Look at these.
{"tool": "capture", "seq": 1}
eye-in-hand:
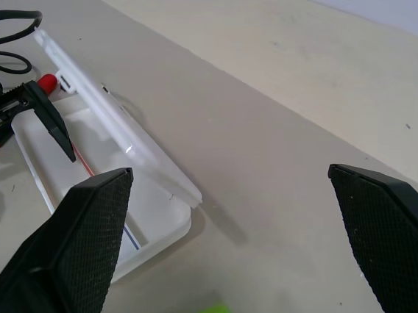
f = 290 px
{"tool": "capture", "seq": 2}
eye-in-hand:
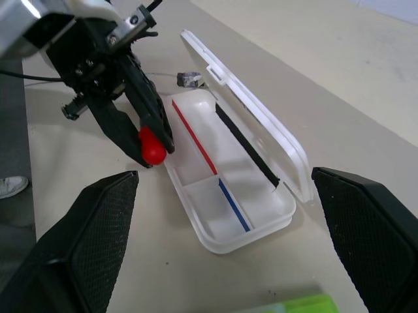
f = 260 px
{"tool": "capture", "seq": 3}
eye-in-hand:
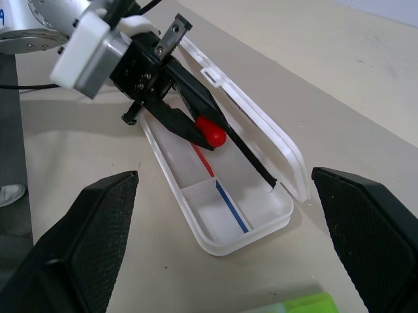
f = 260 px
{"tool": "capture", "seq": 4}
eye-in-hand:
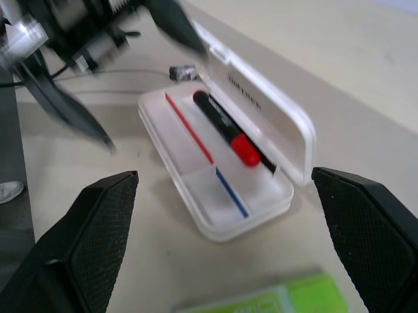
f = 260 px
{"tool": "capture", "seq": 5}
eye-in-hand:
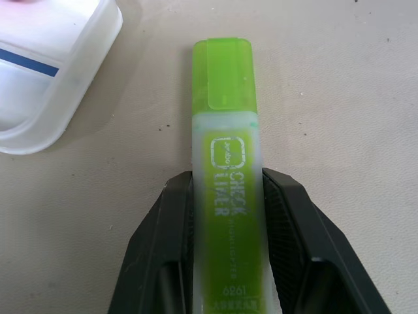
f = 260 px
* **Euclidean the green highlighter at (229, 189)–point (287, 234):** 24 mm.
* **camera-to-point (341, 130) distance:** 112 mm.
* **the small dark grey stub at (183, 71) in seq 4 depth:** 340 mm.
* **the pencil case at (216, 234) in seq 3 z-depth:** 204 mm.
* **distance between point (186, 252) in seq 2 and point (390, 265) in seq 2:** 153 mm.
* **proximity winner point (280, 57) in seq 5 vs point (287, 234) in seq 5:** Point (287, 234) in seq 5.
